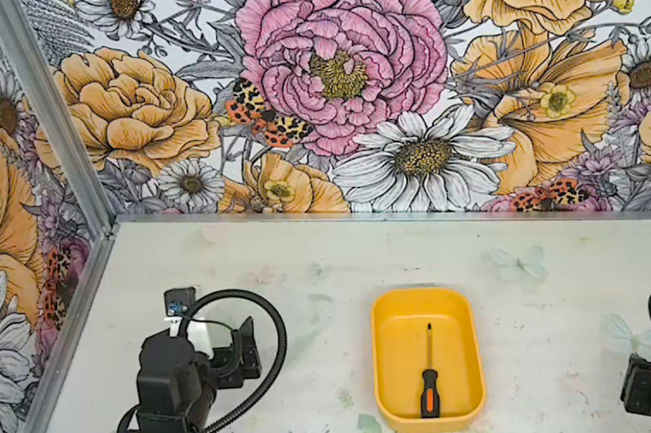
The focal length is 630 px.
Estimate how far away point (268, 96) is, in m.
1.071
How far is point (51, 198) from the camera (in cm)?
109.5
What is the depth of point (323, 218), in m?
1.280
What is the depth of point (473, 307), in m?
1.089
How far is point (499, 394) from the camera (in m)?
0.990
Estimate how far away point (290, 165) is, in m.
1.182
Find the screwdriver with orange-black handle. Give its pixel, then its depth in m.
(430, 407), 0.941 m
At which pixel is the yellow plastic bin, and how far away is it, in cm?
(402, 314), 109.1 cm
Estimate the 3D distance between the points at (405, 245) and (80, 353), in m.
0.601
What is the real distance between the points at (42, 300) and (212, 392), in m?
0.492
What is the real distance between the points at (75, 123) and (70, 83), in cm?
7.9
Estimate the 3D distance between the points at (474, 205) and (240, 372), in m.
0.658
